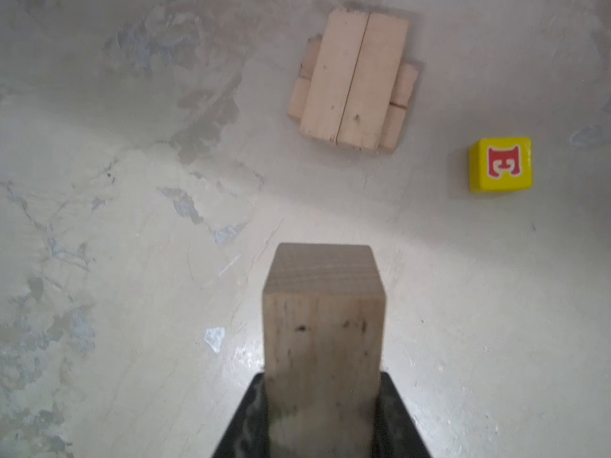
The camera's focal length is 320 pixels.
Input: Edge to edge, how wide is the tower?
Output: about 74mm
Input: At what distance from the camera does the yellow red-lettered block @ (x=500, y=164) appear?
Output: about 188mm
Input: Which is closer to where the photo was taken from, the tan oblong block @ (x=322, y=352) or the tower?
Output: the tan oblong block
